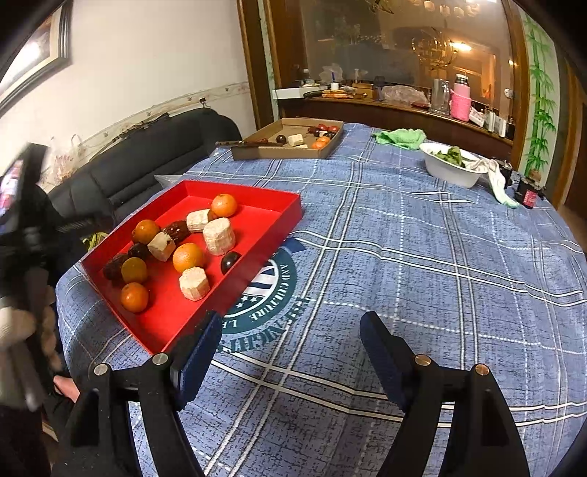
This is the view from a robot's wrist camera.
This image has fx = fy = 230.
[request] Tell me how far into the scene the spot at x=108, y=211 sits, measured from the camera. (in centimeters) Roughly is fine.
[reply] 82 cm
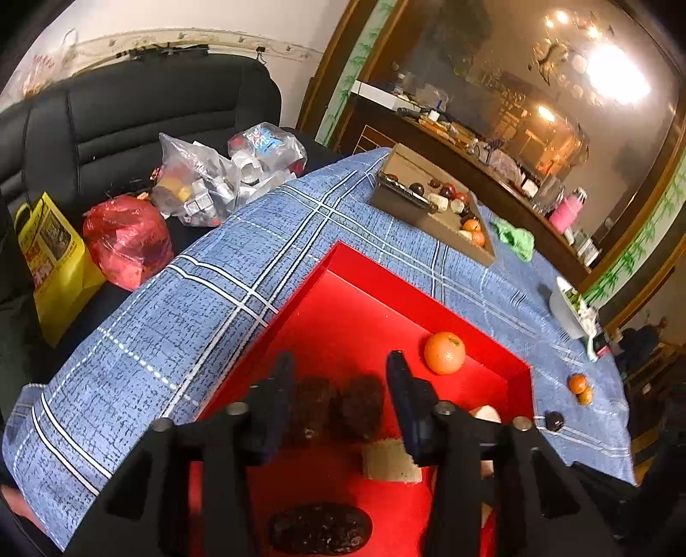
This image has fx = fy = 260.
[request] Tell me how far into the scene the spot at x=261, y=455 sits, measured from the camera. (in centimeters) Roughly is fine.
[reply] 6 cm
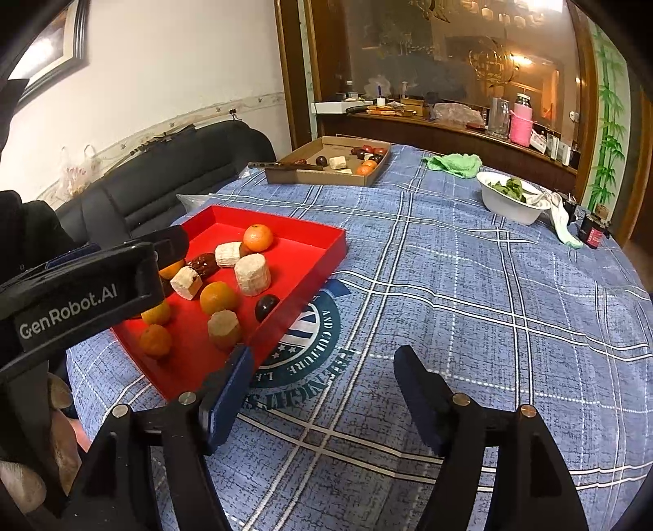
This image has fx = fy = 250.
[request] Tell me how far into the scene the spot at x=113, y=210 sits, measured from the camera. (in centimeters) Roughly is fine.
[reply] 77 cm
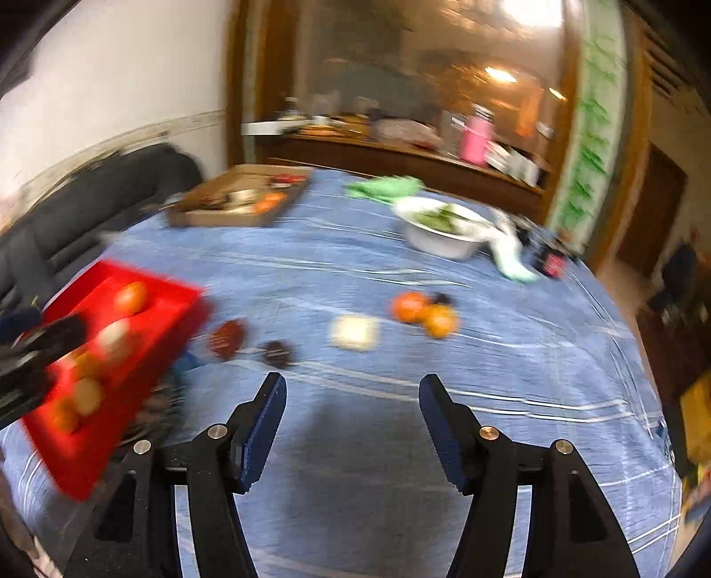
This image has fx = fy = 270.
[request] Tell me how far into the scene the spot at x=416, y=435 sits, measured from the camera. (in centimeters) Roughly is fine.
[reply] 18 cm
